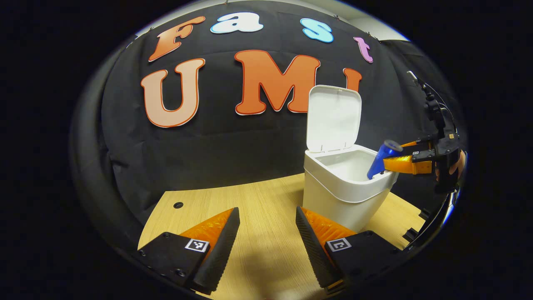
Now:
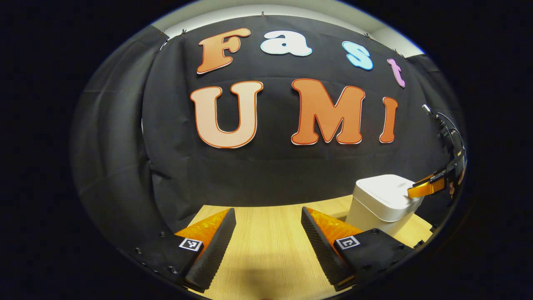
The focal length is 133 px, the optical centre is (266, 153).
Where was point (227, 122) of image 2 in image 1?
[172, 101]
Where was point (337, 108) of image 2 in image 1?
[286, 75]
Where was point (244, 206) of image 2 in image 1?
[201, 188]
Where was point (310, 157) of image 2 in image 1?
[259, 128]
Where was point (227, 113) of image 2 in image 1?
[171, 92]
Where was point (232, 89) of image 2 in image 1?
[176, 69]
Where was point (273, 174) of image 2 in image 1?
[222, 149]
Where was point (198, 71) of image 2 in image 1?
[149, 59]
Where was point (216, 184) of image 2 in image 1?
[170, 167]
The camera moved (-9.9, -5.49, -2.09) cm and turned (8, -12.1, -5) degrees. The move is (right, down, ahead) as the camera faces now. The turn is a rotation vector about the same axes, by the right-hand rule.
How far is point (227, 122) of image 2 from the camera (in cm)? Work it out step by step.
Match in image 1: (172, 101)
Lens distortion: too large to triangulate
Depth by eye: about 49.5 cm
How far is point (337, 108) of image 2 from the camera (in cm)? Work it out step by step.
Match in image 1: (286, 75)
Lens distortion: too large to triangulate
Depth by eye: about 47.4 cm
